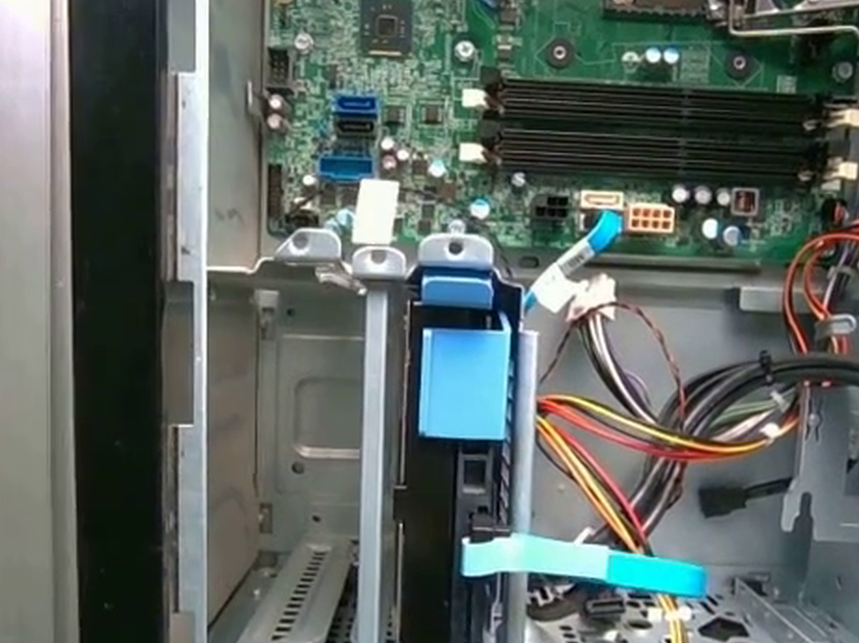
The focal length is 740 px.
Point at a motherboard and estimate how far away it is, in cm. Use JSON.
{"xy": [537, 86], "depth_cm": 29.8}
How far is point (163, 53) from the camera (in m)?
0.15
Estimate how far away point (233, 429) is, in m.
0.29
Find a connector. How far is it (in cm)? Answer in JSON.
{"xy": [645, 217], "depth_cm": 30.0}
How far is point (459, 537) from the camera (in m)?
0.18
